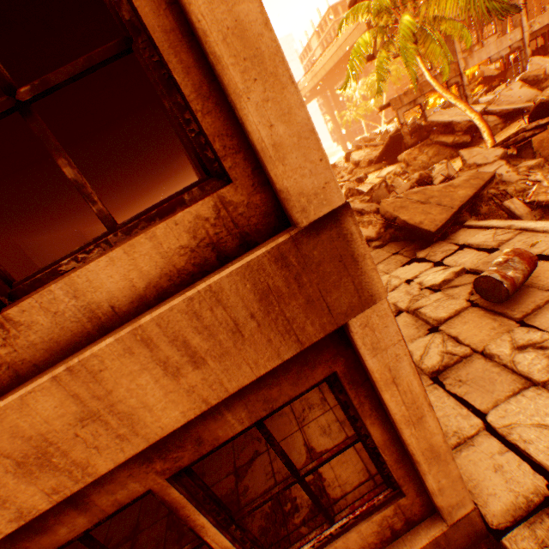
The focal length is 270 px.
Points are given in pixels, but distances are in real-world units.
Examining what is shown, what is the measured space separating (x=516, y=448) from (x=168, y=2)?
481 cm

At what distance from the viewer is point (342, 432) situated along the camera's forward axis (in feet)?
12.3

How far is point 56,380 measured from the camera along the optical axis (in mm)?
1418

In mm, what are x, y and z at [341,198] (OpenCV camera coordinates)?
(375, -423, 1530)

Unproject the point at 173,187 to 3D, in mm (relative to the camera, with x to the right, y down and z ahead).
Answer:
(-7315, -6319, 19922)

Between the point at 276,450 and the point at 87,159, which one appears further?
the point at 87,159

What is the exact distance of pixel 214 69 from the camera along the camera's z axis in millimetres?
1316

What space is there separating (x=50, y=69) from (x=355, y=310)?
4513 mm

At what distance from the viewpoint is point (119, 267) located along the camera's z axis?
4.85 feet

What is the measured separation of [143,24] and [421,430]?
3.05m

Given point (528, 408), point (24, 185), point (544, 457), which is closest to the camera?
point (544, 457)

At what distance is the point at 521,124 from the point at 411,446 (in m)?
18.1

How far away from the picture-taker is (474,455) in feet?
10.4

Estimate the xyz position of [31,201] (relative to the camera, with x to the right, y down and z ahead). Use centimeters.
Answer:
(-636, -192, 718)

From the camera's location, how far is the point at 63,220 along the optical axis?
1116 centimetres

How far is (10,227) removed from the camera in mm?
8375

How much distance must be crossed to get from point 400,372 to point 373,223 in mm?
8814

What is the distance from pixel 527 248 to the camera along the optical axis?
5.60m

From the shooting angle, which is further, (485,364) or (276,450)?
(485,364)

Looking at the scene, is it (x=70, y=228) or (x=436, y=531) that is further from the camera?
(x=70, y=228)

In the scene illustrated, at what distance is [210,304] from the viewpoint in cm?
150

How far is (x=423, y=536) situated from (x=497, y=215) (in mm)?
8083

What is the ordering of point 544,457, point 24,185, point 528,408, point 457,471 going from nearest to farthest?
point 457,471 < point 544,457 < point 528,408 < point 24,185
